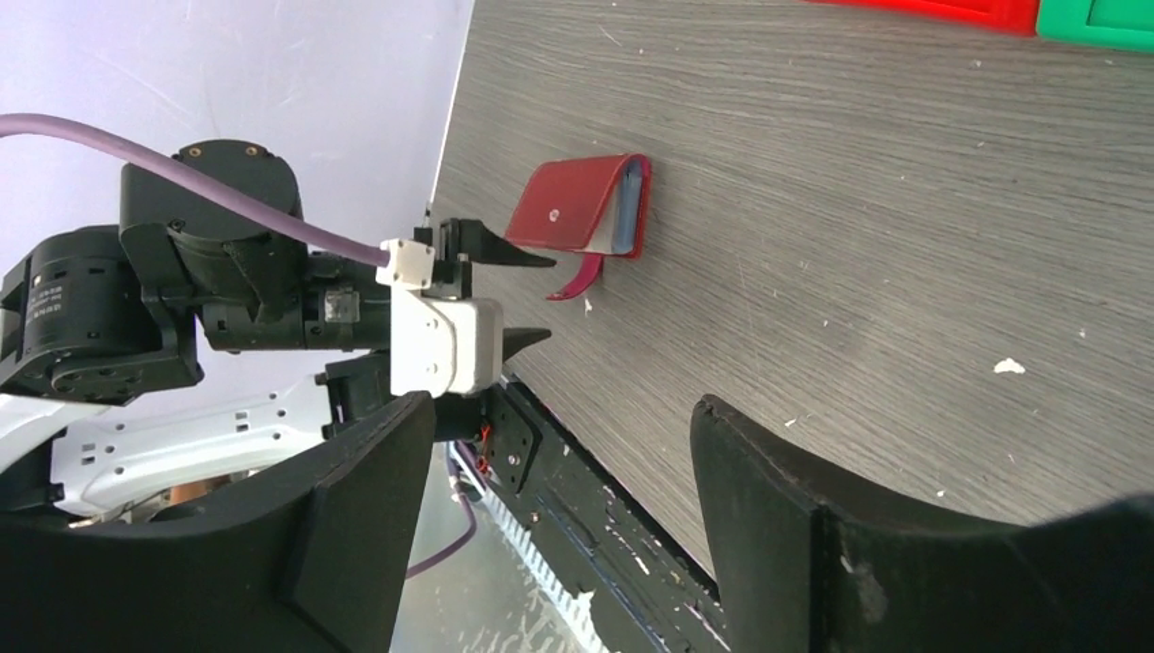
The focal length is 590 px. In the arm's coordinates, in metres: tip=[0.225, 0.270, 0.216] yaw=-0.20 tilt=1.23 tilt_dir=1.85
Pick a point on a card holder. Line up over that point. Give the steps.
Card holder: pixel (579, 204)
Going straight down, the gripper lands at: (910, 401)
Gap right in the picture ≈ -0.181 m
Gap up in the picture ≈ 0.133 m
Picture right, in the arm's axes = (cos(yaw), sin(yaw)) = (cos(-0.20), sin(-0.20)) = (0.980, -0.199)
Picture up, in the arm's axes = (-sin(yaw), cos(yaw)) = (0.199, 0.980)
Move = gap right × picture right + gap up × picture up = -0.181 × (0.980, -0.199) + 0.133 × (0.199, 0.980) = (-0.151, 0.166) m
Goal = tip + move = (0.225, 0.270) + (-0.151, 0.166) = (0.074, 0.436) m
Length of the move = √((-0.151)² + 0.166²) = 0.224 m
Lined up already (within 0.02 m)? 0.224 ≥ 0.02, so no
